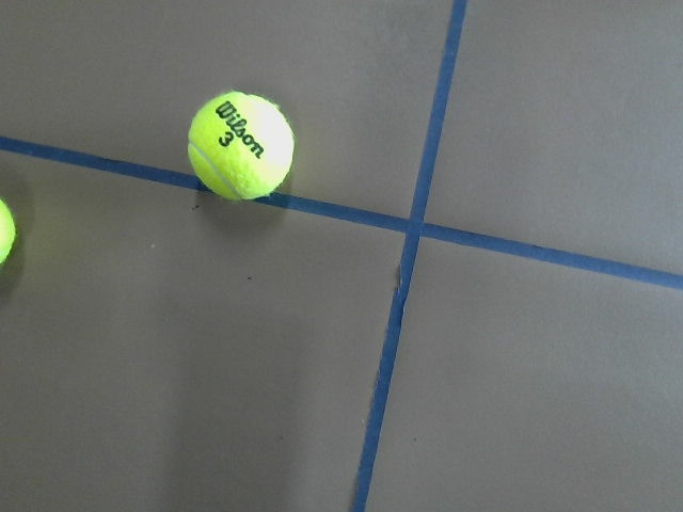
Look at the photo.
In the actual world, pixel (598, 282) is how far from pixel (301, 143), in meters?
~0.236 m.
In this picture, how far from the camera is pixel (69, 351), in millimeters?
~357 mm.
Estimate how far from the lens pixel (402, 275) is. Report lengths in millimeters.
~356 mm.
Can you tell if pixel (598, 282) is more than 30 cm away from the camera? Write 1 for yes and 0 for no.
1
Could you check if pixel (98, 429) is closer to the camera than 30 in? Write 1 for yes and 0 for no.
1
